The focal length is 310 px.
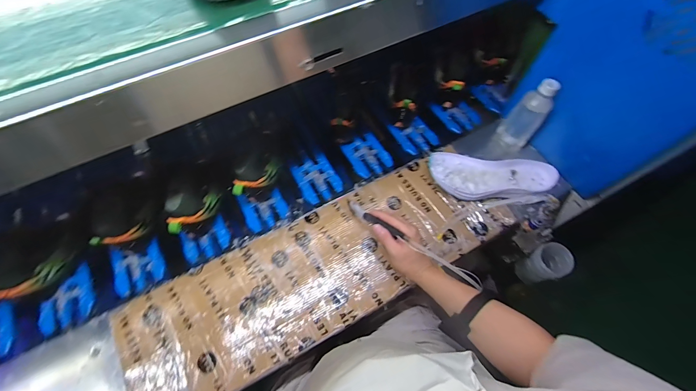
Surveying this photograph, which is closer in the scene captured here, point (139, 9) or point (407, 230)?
point (139, 9)

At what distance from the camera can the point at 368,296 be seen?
0.602 meters

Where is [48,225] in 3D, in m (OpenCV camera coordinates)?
(-0.588, 0.059, 0.614)

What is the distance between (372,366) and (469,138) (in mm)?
674

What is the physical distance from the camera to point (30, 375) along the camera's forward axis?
1.783 feet

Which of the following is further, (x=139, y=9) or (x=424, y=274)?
(x=424, y=274)

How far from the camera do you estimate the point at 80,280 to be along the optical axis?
645 mm

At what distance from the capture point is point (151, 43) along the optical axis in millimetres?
348

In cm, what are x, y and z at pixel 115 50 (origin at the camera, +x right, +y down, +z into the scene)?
(-25.4, -15.8, 34.1)

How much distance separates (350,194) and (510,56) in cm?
56.3

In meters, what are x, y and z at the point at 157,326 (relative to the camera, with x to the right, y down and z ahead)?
(-0.348, 0.240, 0.569)

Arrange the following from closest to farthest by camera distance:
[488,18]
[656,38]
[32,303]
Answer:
[656,38], [32,303], [488,18]

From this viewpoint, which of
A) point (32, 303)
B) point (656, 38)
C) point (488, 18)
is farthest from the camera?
point (488, 18)

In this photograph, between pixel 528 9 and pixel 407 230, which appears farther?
pixel 528 9

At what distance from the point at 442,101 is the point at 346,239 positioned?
0.499m

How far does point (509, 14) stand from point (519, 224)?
0.489 meters

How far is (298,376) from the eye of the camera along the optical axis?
638 millimetres

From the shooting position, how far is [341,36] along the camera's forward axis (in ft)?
2.967

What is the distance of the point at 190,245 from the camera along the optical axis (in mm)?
686

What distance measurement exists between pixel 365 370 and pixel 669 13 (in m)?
0.655

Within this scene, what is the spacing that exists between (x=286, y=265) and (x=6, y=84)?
1.495ft

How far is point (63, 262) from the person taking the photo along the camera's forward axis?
61.8 cm

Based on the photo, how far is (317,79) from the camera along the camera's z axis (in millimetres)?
958
